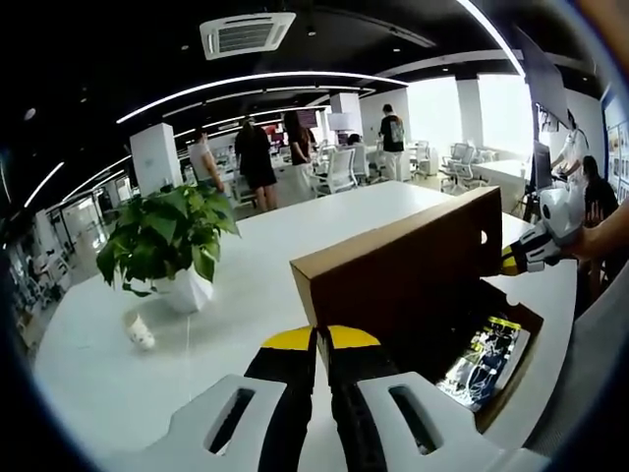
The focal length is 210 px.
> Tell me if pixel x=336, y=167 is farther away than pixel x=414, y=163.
no
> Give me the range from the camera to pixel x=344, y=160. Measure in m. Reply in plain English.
It's about 2.69 meters away.
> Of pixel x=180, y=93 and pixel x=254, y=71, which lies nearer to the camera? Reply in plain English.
It's pixel x=180, y=93.
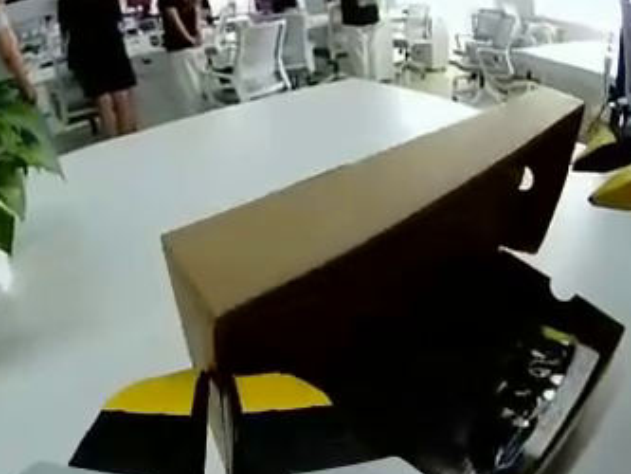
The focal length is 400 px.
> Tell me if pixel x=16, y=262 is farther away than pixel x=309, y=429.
yes
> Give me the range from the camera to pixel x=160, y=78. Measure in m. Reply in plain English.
It's about 2.75 meters away.
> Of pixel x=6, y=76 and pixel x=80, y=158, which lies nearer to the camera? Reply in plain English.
It's pixel x=80, y=158.
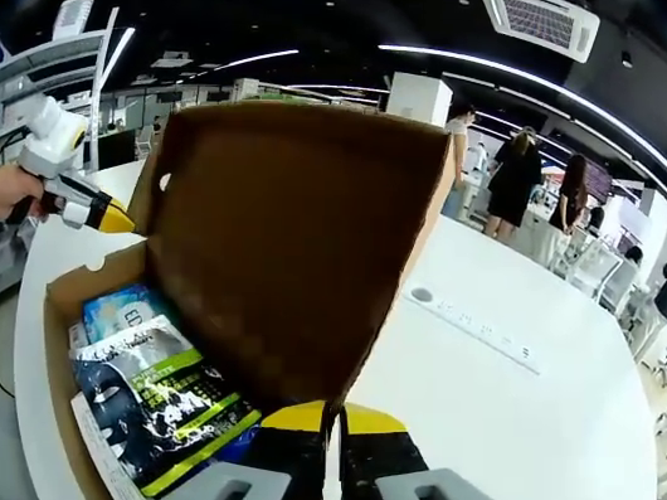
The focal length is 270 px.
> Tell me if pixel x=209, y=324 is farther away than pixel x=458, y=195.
no
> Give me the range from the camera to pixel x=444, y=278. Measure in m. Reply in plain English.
It's about 0.50 meters away.
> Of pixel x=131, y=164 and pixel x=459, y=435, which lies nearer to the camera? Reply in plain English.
It's pixel x=459, y=435.
